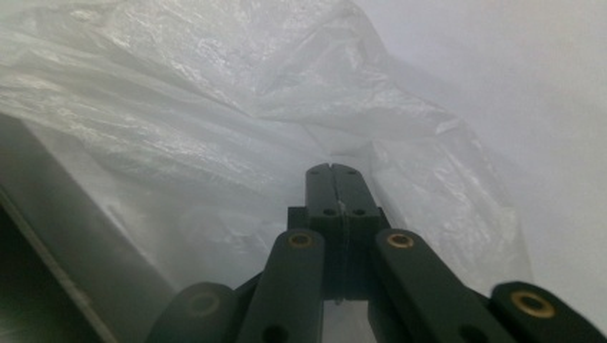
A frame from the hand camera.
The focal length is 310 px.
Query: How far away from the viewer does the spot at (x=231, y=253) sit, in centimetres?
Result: It's roughly 11.7 cm from the lens.
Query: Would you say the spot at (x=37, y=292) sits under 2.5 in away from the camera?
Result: No.
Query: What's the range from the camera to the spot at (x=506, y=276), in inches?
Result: Looks like 3.7 in.
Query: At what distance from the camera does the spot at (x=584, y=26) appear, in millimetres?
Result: Depth: 159 mm.
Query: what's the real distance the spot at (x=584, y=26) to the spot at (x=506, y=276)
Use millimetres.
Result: ~149 mm
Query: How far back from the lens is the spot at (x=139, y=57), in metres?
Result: Its depth is about 0.171 m.
